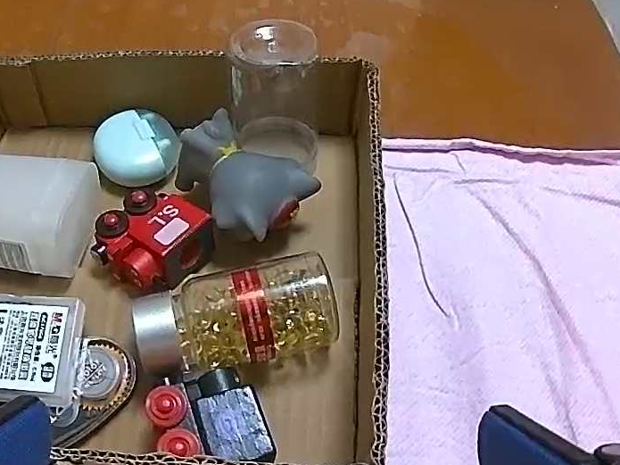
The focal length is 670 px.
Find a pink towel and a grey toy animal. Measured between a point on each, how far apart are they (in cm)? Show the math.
Pink towel: pixel (564, 286), depth ≈ 36.5 cm
Grey toy animal: pixel (256, 190), depth ≈ 34.4 cm
Gap across the image ≈ 18.9 cm
Depth gap = 36.5 - 34.4 = 2.1 cm
Straight-line distance = √(gap across the image² + depth gap²) = √(18.9² + 2.1²) = 19.0 cm
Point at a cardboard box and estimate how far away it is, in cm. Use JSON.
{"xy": [28, 105], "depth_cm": 41.0}
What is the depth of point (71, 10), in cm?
52.7
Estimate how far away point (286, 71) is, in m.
0.328
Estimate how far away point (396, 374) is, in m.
0.341
